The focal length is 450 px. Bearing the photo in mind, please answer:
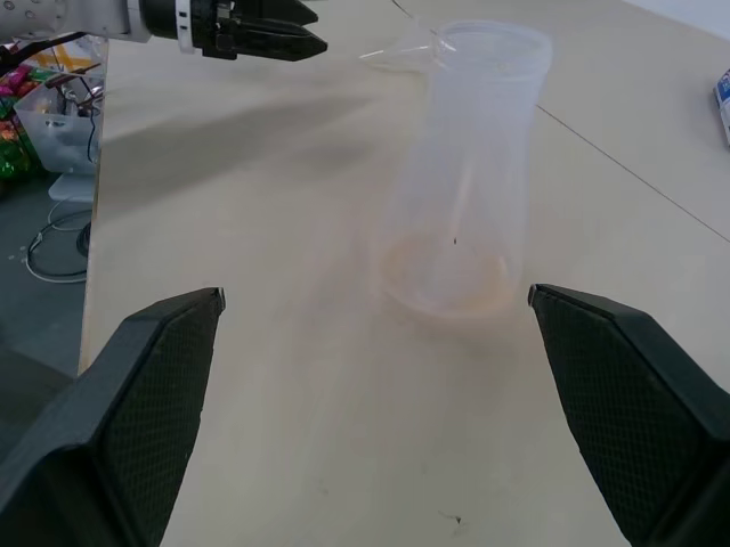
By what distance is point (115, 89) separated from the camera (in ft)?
1.390

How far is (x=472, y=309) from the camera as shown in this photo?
9.87 inches

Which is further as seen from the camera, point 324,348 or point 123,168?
point 123,168

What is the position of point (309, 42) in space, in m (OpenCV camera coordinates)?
(-0.038, -0.183, 0.355)

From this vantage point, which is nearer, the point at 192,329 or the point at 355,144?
the point at 192,329

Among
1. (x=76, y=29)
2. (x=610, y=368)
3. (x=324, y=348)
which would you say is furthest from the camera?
(x=76, y=29)

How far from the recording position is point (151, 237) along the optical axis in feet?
0.931

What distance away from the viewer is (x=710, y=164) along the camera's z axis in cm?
37.9

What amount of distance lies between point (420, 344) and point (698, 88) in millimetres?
501

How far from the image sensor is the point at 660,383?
0.205 ft

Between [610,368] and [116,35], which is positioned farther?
[116,35]

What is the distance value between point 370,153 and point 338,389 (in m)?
0.214

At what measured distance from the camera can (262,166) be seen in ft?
1.124

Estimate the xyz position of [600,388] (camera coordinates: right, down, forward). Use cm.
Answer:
(4.1, 2.0, 7.5)

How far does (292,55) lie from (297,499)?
0.323m

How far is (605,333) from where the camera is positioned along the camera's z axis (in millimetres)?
75

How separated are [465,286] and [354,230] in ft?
0.266

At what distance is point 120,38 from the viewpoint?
345 millimetres

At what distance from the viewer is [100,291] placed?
0.820 feet

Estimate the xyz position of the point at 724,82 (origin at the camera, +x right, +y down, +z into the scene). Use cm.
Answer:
(38.6, -20.0, 46.7)

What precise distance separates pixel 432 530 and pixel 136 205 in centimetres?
26.7

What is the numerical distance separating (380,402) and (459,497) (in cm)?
5.1

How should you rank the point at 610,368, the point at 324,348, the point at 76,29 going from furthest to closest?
the point at 76,29
the point at 324,348
the point at 610,368
